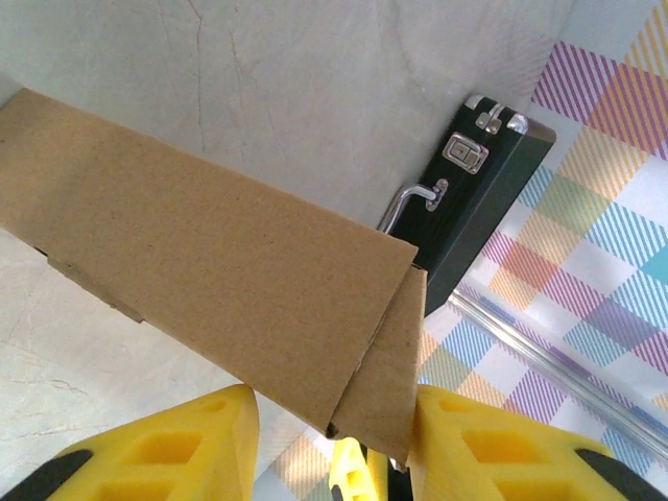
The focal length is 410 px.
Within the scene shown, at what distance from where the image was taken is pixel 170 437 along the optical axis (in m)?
0.071

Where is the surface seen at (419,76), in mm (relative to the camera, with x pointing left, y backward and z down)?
(-69, -312, -134)

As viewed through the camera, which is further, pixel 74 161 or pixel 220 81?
pixel 220 81

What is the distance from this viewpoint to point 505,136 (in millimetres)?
376

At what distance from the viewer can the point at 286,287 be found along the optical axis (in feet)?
0.300

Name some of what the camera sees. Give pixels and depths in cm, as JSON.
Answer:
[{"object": "paper box", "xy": [209, 261], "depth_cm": 9.6}]

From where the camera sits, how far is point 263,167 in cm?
24.3

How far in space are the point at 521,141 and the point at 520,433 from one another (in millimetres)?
372

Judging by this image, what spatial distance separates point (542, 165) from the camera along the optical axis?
0.627 meters

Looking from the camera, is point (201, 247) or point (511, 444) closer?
point (511, 444)

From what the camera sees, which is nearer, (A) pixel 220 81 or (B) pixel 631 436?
(A) pixel 220 81

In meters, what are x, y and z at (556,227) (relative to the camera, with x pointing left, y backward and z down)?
(-0.380, -0.677, -0.041)

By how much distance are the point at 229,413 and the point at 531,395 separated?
0.957 metres

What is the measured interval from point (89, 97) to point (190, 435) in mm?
133

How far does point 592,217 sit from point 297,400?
26.76 inches

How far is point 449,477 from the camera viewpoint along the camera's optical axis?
0.203 ft

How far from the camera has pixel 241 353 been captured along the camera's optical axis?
8.8 cm

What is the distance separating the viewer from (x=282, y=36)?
0.641 feet
